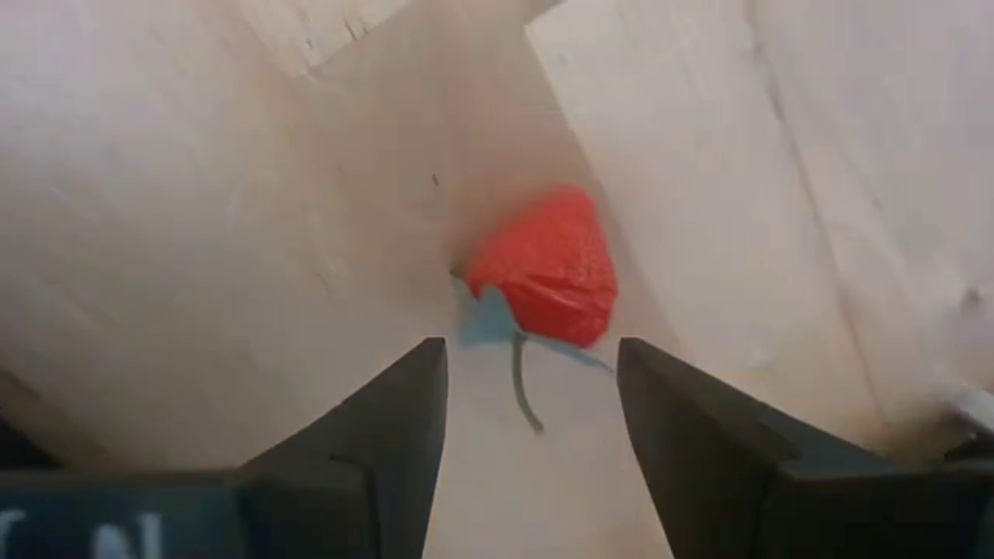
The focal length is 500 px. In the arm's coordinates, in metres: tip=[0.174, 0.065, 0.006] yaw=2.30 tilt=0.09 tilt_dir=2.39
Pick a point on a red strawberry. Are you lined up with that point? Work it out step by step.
Red strawberry: at (544, 269)
Where the gripper would land: (543, 350)
Offset right in the picture ≈ 0.000 m
Offset up in the picture ≈ 0.021 m
Picture right, in the arm's axes = (cos(yaw), sin(yaw)) = (cos(2.30), sin(2.30)) = (-0.666, 0.746)
Picture up, in the arm's axes = (-sin(yaw), cos(yaw)) = (-0.746, -0.666)
Move = offset right * picture right + offset up * picture up = 0.000 * (-0.666, 0.746) + 0.021 * (-0.746, -0.666) = (-0.016, -0.014) m
Target = tip + move = (0.174, 0.065) + (-0.016, -0.014) = (0.158, 0.051) m
Length of the move = sqrt((-0.016)^2 + (-0.014)^2) = 0.021 m
Lined up (within 0.02 m)? 0.021 >= 0.02, so no
